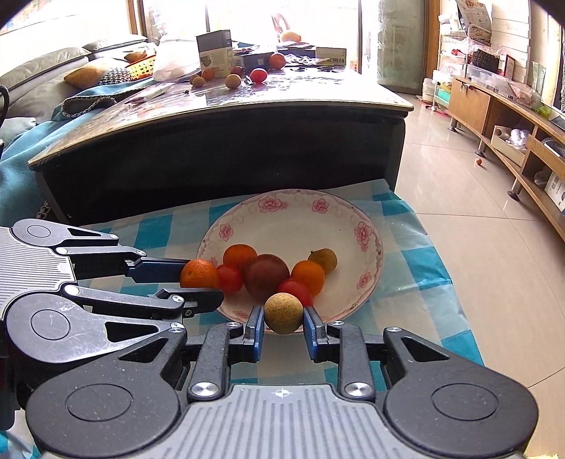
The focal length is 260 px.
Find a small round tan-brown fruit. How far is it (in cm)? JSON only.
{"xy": [283, 308], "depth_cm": 13.4}
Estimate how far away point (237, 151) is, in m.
0.311
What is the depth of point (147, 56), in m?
1.248
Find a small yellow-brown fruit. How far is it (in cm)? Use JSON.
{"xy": [232, 80], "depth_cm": 34.2}
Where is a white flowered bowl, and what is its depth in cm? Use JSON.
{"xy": [285, 224], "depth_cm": 30.7}
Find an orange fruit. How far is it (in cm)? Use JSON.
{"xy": [309, 273], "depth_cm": 22.6}
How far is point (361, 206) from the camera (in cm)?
31.7
